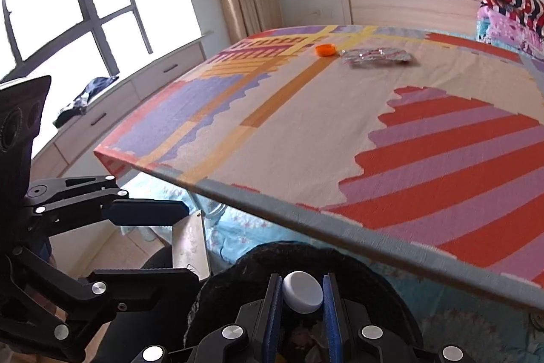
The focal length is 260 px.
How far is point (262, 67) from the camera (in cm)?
33.2
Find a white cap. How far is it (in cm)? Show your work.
Pixel: (302, 292)
Edge pixels: (302, 271), (302, 314)
Span in the image = 314 - 271 = 43 px
Real span: about 2.1 cm
Depth = focal length * real span / span in the image = 260 * 2.1 / 43 = 12.7 cm
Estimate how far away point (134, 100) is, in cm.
113.5
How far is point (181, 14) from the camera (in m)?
1.227
